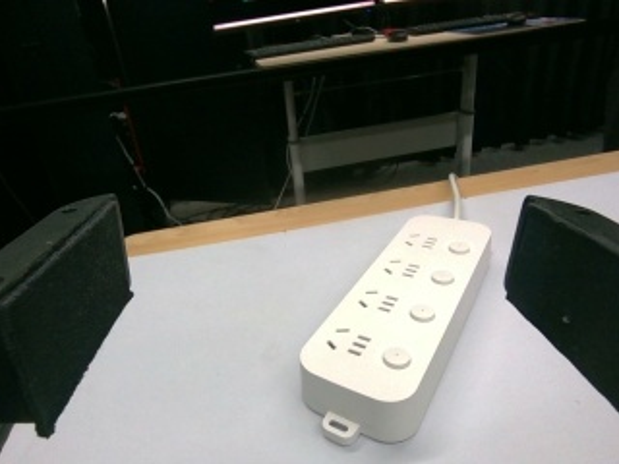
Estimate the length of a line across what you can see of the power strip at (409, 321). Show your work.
True size ≈ 7.5 cm
Edge pixels: (360, 280), (449, 355)
Apparent size = √((449 - 360)² + (355 - 280)²) = 116 px
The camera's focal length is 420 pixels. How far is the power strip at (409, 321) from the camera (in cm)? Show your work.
Depth = focal length · true size / apparent size = 420 · 7.5 / 116 = 27.2 cm
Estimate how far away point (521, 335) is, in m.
0.275
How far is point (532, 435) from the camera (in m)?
0.213
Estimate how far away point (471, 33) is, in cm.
128.0
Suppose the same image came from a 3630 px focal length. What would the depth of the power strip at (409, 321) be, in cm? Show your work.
Depth = focal length · true size / apparent size = 3630 · 7.5 / 116 = 234.7 cm
